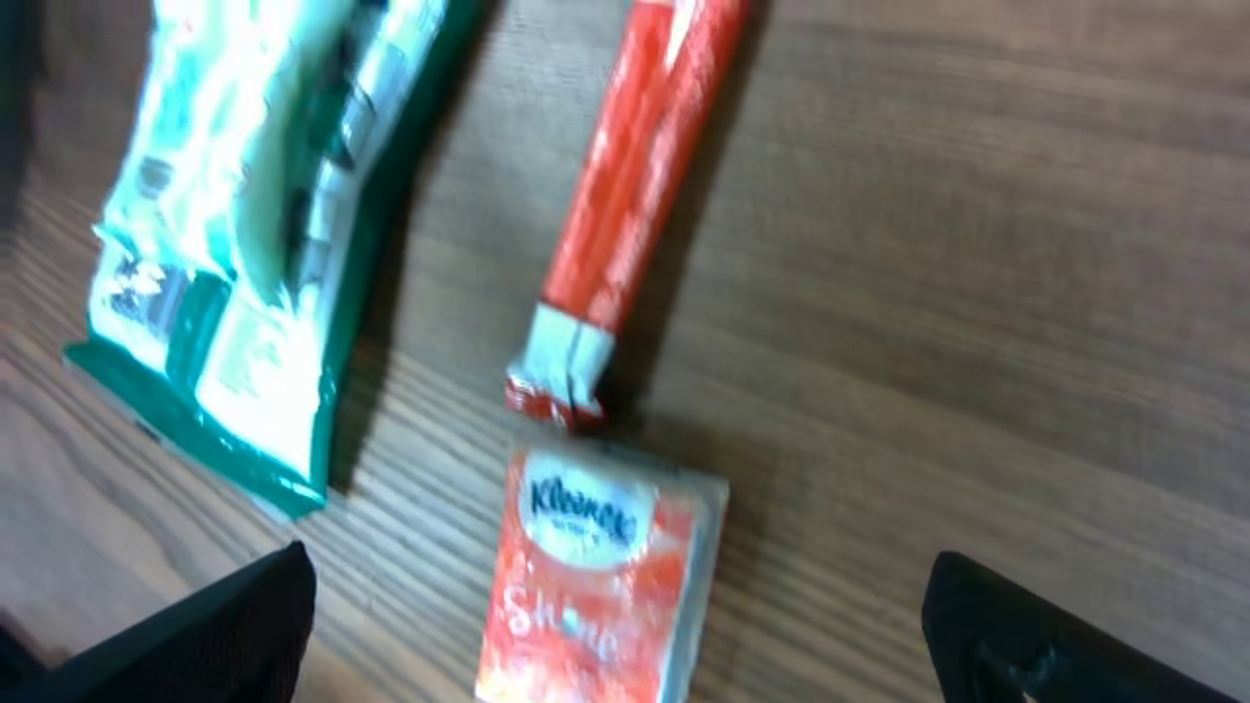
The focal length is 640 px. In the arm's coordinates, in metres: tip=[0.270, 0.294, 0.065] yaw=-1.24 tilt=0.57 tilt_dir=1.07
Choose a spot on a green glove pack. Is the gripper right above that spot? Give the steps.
Green glove pack: at (297, 86)
Spot straight below the gripper: (724, 488)
Offset right in the picture ≈ -0.122 m
Offset up in the picture ≈ 0.109 m
Picture right, in the arm's axes = (cos(yaw), sin(yaw)) = (cos(-1.24), sin(-1.24)) = (0.325, -0.946)
Picture up, in the arm's axes = (-sin(yaw), cos(yaw)) = (0.946, 0.325)
Move = offset right · picture right + offset up · picture up = -0.122 · (0.325, -0.946) + 0.109 · (0.946, 0.325) = (0.063, 0.151) m
New position = tip + move = (0.270, 0.294) + (0.063, 0.151) = (0.333, 0.445) m
Length of the move = √(0.063² + 0.151²) = 0.164 m
Lined up (within 0.02 m)? 0.164 ≥ 0.02, so no
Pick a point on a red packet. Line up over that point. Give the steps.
Red packet: at (684, 32)
Spot straight below the gripper: (724, 488)
Offset right in the picture ≈ -0.010 m
Offset up in the picture ≈ 0.111 m
Picture right, in the arm's axes = (cos(yaw), sin(yaw)) = (cos(-1.24), sin(-1.24)) = (0.325, -0.946)
Picture up, in the arm's axes = (-sin(yaw), cos(yaw)) = (0.946, 0.325)
Move = offset right · picture right + offset up · picture up = -0.010 · (0.325, -0.946) + 0.111 · (0.946, 0.325) = (0.102, 0.046) m
New position = tip + move = (0.270, 0.294) + (0.102, 0.046) = (0.372, 0.340) m
Length of the move = √(0.102² + 0.046²) = 0.112 m
Lined up before the move (within 0.02 m)? 0.112 ≥ 0.02, so no
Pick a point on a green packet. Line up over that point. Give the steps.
Green packet: at (219, 364)
Spot straight below the gripper: (724, 488)
Offset right in the picture ≈ -0.184 m
Offset up in the picture ≈ 0.026 m
Picture right, in the arm's axes = (cos(yaw), sin(yaw)) = (cos(-1.24), sin(-1.24)) = (0.325, -0.946)
Picture up, in the arm's axes = (-sin(yaw), cos(yaw)) = (0.946, 0.325)
Move = offset right · picture right + offset up · picture up = -0.184 · (0.325, -0.946) + 0.026 · (0.946, 0.325) = (-0.035, 0.183) m
New position = tip + move = (0.270, 0.294) + (-0.035, 0.183) = (0.235, 0.477) m
Length of the move = √((-0.035)² + 0.183²) = 0.186 m
Lined up before the move (within 0.02 m)? 0.186 ≥ 0.02, so no
